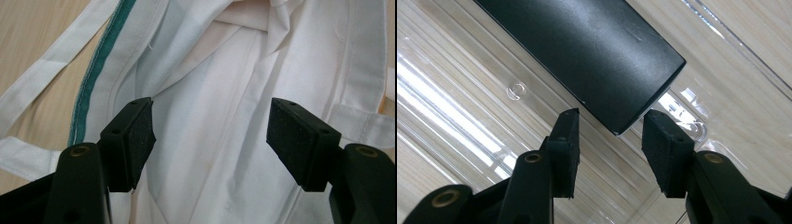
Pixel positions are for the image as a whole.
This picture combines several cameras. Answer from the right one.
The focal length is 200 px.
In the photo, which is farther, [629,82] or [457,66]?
[457,66]

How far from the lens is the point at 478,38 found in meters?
0.14

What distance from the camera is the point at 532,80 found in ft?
0.47

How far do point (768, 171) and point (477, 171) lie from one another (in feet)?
0.72

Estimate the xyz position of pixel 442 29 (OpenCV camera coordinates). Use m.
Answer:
(-0.106, -0.057, 0.140)

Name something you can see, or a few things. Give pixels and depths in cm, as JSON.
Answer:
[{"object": "box", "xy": [583, 51], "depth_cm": 9.4}]

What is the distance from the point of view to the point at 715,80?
0.16 meters

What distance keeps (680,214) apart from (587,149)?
0.281 ft

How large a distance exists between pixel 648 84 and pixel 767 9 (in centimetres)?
14.7

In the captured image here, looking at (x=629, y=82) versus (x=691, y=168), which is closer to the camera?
(x=691, y=168)

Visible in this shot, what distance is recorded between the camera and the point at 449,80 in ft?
0.46

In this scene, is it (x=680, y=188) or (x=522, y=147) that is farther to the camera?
(x=522, y=147)

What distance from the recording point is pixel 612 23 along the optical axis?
94 mm

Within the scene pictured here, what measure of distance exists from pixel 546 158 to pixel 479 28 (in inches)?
4.83

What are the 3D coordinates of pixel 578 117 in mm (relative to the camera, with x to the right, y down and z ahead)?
(-8, 3, 101)

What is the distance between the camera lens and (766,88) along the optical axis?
0.523ft

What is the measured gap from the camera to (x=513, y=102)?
0.14 metres

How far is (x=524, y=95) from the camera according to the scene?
0.14 metres
